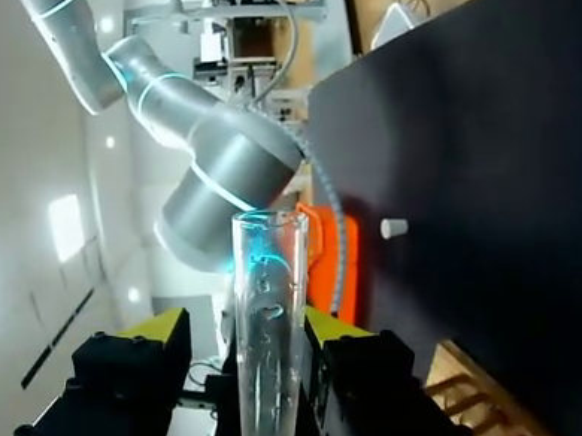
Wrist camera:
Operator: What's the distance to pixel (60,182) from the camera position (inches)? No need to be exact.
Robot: 101
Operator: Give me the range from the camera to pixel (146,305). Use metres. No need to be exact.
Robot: 5.07
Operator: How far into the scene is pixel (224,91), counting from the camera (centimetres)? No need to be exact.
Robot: 501
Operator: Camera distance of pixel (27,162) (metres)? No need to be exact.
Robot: 1.95
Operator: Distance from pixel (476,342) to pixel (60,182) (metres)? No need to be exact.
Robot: 3.44
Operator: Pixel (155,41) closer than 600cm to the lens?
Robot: Yep.
